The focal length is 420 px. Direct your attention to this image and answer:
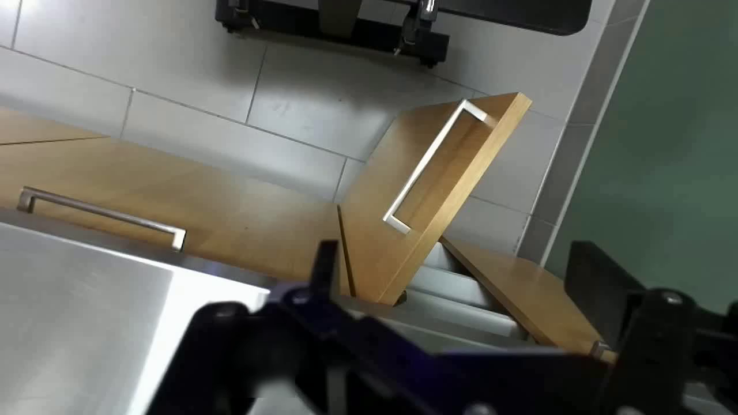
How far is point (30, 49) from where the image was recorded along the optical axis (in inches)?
40.44

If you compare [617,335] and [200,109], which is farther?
[200,109]

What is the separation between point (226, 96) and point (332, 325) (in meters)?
1.116

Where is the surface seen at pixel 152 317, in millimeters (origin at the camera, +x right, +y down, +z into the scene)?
(-206, 101, 396)

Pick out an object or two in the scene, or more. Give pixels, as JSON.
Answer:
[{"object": "door", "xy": [375, 185]}]

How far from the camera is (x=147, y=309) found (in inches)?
15.53

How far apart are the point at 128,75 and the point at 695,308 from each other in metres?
1.232

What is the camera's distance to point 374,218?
665mm

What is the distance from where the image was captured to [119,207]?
0.571 meters

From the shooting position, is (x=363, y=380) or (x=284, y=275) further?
(x=284, y=275)

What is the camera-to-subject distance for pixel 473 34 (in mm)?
1204

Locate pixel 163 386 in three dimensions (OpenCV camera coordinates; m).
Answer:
(-0.041, 0.035, 0.083)

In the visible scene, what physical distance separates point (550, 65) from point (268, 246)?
107.2cm

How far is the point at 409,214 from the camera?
0.535m

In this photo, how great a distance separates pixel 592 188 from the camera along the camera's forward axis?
1.142 meters

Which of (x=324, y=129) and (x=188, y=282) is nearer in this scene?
(x=188, y=282)

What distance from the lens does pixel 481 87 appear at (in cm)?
123.8

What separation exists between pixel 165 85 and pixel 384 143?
1.894 ft
